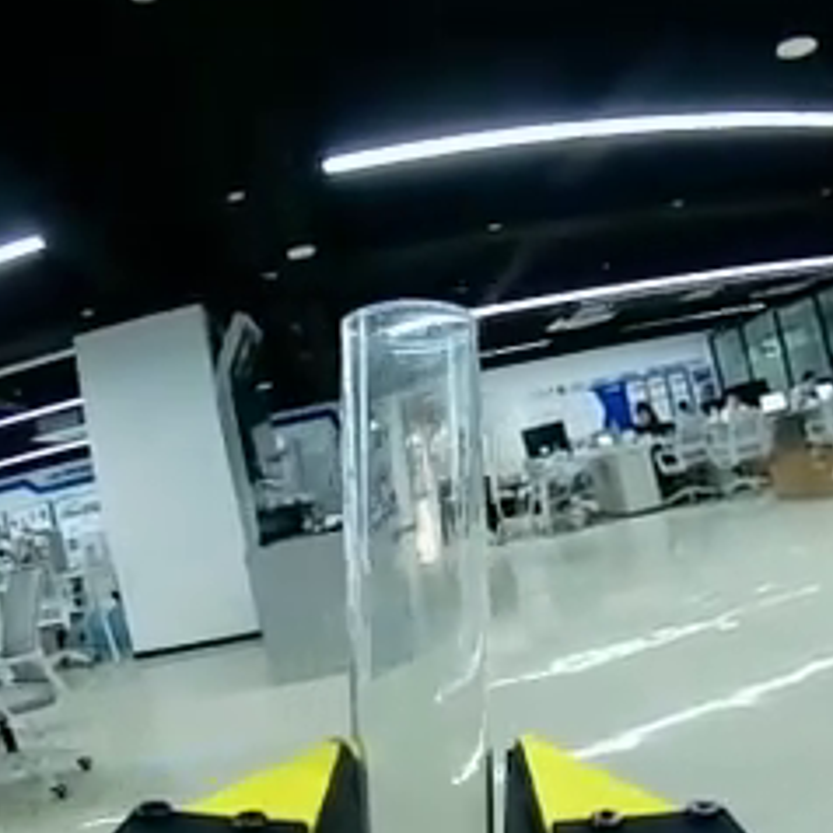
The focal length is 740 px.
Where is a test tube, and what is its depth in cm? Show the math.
Position in the image: (414, 512)
Edge pixels: (354, 726), (483, 721)
Apparent size = √((483 − 354)² + (726 − 721)²) = 129 px
Physical size ≈ 2.0 cm
Depth = focal length × physical size ÷ apparent size = 740 × 2.0 ÷ 129 = 11.5 cm
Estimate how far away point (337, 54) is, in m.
2.751
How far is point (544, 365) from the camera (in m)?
5.363
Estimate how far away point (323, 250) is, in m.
4.787
